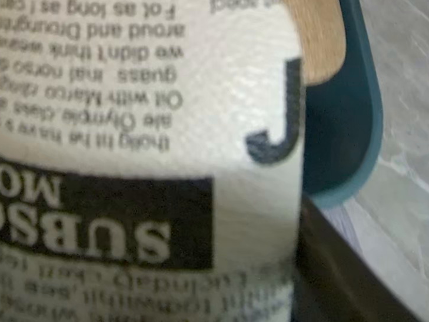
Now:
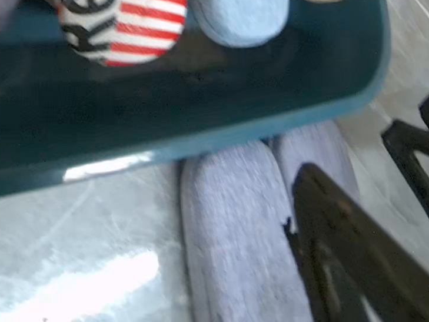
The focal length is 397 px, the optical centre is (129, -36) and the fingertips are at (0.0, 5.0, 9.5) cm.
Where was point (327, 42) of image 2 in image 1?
[333, 123]
